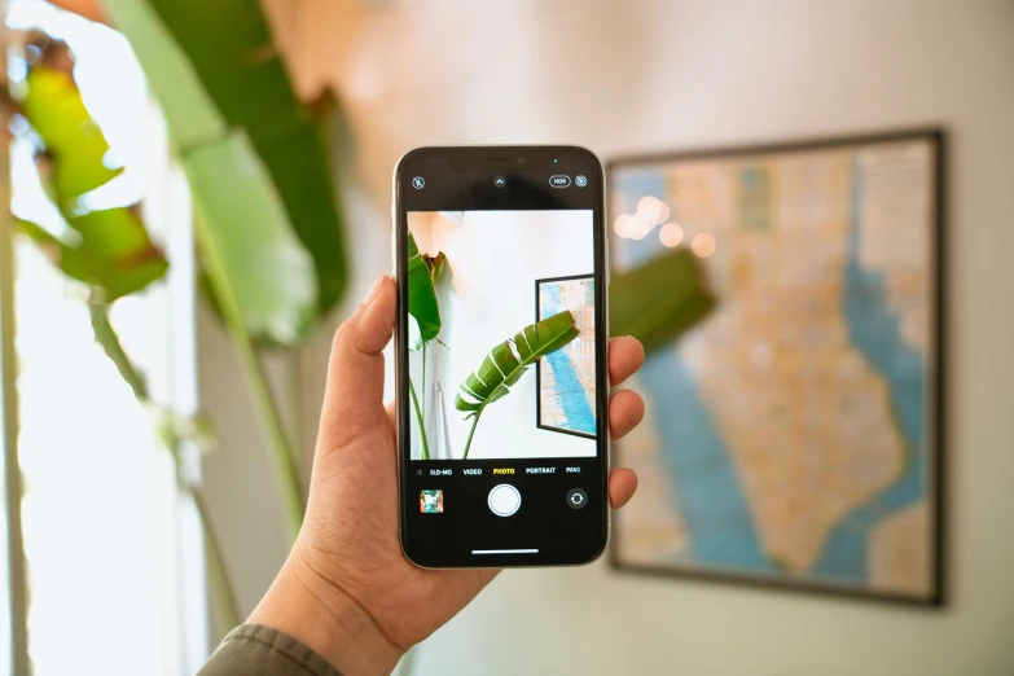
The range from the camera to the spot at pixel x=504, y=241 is 374 millimeters.
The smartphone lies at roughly 370 millimeters from the camera.
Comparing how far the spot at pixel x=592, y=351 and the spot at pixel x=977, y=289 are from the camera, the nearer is the spot at pixel x=592, y=351.
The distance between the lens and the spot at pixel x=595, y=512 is 372 millimeters.
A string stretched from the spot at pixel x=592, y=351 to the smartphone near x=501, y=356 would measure 33 millimeters.
